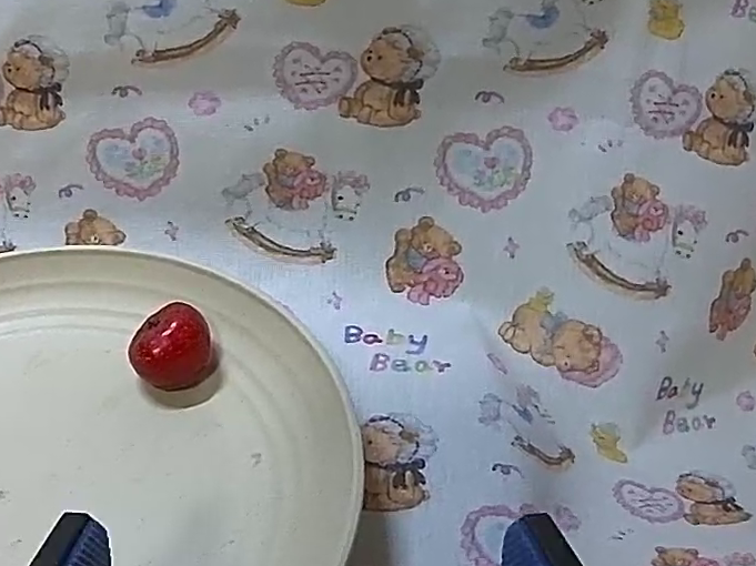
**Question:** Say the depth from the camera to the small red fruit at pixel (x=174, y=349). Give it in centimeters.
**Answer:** 20.5

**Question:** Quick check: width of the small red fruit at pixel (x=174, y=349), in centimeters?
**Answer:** 2.6

